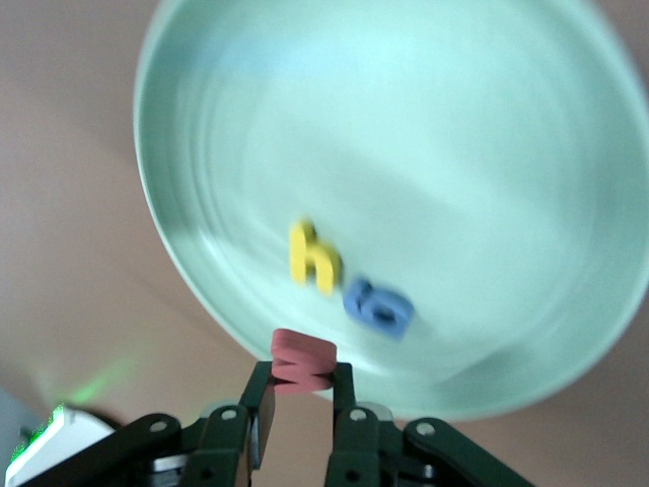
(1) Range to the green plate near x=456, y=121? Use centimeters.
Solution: The depth is 13.4 cm.
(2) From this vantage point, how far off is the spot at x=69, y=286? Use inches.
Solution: About 13.3 in from the camera.
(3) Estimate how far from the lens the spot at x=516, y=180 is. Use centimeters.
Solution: It's roughly 13.5 cm from the lens.
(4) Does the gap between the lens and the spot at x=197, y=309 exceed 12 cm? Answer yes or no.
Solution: yes
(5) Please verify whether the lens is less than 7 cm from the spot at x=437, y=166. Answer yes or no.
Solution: no
